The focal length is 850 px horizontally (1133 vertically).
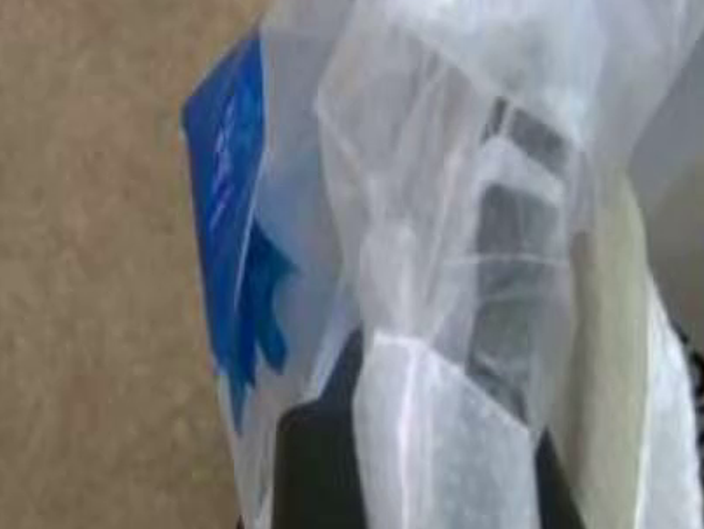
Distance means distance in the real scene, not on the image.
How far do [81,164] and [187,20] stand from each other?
91mm

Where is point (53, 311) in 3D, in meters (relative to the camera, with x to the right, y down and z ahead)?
(-0.143, 0.017, 0.402)

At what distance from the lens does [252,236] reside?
0.526 feet

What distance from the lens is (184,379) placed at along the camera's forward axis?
0.40 meters

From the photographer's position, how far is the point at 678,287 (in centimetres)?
23.8

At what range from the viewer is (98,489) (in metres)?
0.38

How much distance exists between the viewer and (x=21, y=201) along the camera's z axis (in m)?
0.42

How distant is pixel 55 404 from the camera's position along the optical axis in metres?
0.39

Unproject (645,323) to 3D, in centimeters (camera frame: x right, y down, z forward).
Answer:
(4.3, 0.7, 12.6)

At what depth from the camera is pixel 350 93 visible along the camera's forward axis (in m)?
0.12

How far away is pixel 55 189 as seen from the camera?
16.77 inches

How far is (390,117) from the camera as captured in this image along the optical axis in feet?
0.39

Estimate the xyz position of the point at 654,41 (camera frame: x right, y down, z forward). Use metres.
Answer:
(0.042, -0.023, 0.123)
